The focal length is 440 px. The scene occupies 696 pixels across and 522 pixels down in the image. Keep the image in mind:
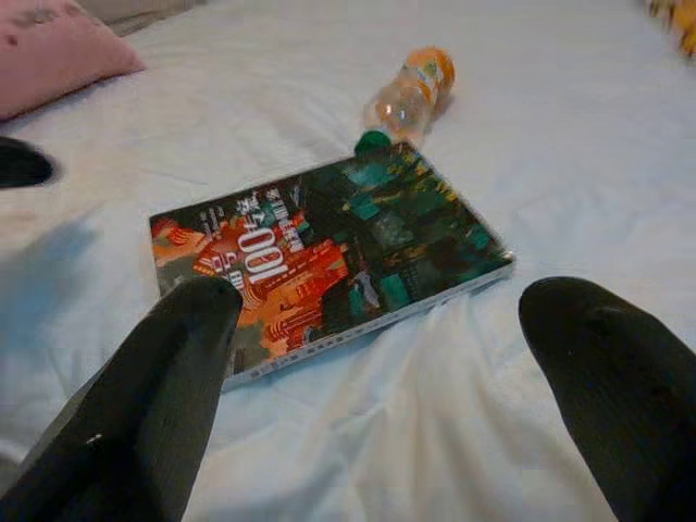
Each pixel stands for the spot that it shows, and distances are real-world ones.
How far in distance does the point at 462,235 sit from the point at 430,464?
0.14 meters

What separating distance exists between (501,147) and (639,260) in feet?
0.51

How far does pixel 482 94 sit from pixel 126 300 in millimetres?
394

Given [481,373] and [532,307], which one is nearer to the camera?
[532,307]

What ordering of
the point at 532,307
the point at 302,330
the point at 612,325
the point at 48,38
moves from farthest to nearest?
the point at 48,38
the point at 302,330
the point at 532,307
the point at 612,325

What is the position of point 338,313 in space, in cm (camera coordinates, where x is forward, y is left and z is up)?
(25.0, 0.5, -3.1)

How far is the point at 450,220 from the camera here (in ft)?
0.97

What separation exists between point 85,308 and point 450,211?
246mm

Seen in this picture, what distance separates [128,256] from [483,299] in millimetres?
234

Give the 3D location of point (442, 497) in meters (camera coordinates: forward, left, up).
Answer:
(0.201, -0.043, -0.108)

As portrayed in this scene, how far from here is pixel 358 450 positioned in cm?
21.4

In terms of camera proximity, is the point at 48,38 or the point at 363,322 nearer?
the point at 363,322

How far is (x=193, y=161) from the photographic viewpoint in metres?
0.39

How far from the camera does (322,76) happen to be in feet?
1.74

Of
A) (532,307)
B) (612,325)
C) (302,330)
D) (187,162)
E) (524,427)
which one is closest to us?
(612,325)

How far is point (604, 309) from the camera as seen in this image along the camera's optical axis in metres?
0.08

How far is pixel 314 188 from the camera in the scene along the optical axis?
1.091ft

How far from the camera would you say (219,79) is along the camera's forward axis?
54.2 centimetres

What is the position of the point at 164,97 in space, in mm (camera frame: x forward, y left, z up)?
(510, 210, 186)

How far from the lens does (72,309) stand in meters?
0.28

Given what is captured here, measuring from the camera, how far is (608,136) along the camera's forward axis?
1.280 ft

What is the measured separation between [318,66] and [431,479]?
500mm
